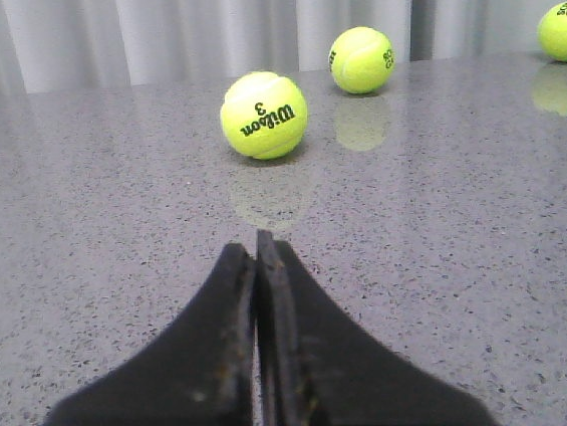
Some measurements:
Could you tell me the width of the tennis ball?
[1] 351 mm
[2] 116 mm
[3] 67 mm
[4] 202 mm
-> 3
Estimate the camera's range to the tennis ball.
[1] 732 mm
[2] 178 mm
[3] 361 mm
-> 3
